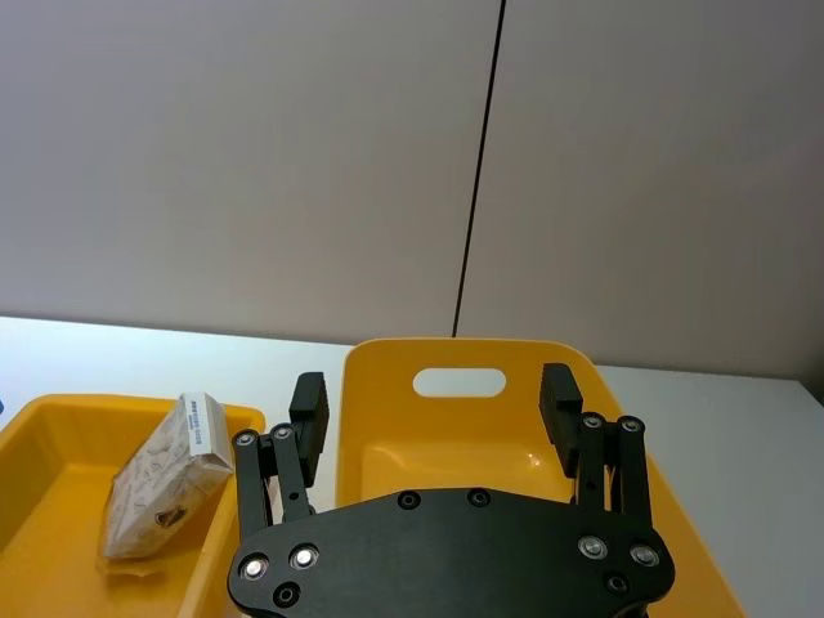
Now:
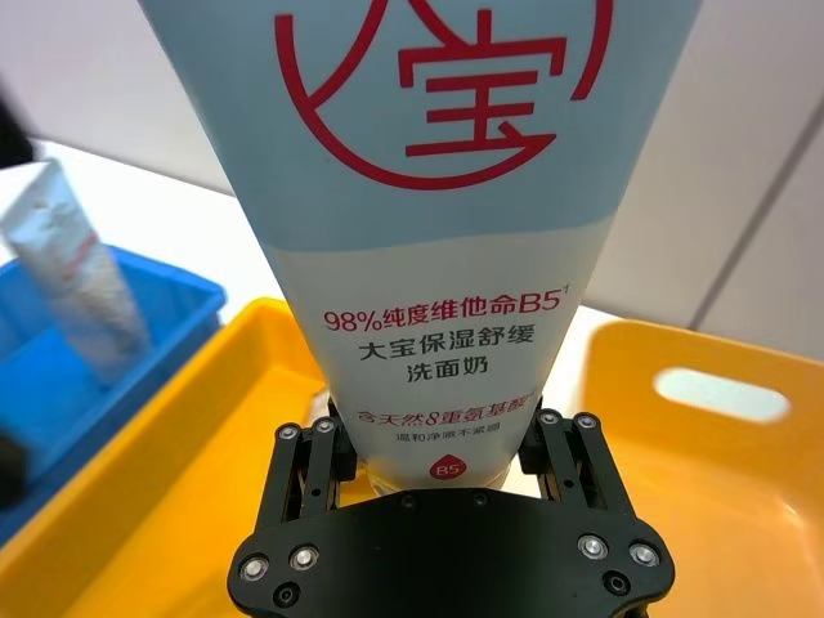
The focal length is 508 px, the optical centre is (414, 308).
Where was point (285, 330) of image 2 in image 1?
[75, 423]
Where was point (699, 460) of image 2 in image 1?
[466, 440]
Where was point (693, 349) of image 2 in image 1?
[430, 352]
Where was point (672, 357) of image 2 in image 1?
[421, 361]
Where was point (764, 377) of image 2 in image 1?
[483, 361]
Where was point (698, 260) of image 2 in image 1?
[437, 290]
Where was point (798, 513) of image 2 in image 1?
[539, 458]
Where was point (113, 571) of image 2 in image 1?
out of view
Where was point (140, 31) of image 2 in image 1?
out of view
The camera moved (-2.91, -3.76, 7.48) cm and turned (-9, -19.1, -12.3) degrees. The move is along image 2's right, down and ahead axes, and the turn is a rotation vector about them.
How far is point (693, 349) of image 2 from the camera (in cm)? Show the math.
Same point in image 1: (430, 352)
Lens distortion: small
Without the rotation = (430, 352) rotated by (9, 19.1, 12.3) degrees = (605, 294)
Parallax in x = 605 - 693 = -88 px
Pixels from centre = 605 - 414 = 191 px
Depth = (focal length * move right - pixels from centre * move ahead) / parallax = (508 * (-2.91) - 191 * 7.48) / (-88) = (-1478.28 - 1428.68) / (-88) = -2906.96 / (-88) = 33.0 cm
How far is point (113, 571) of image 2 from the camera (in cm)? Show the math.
Same point in image 1: out of view, so can't triangulate
Depth: about 30.0 cm
